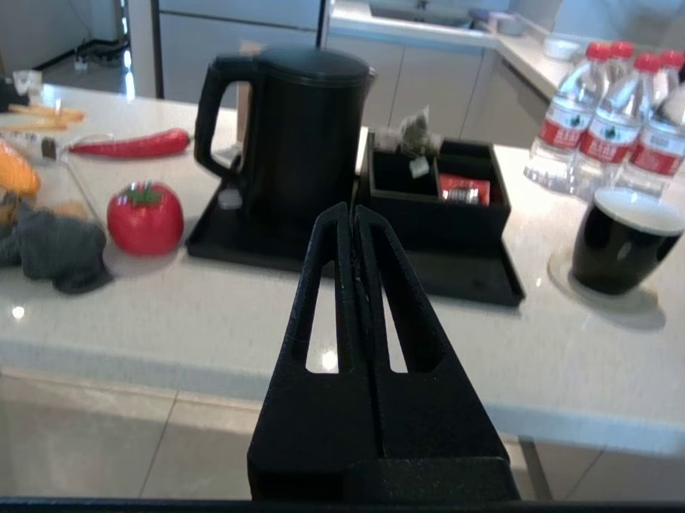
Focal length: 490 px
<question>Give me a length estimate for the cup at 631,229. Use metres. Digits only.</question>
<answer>0.118</answer>
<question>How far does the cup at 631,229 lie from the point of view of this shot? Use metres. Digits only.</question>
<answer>0.495</answer>
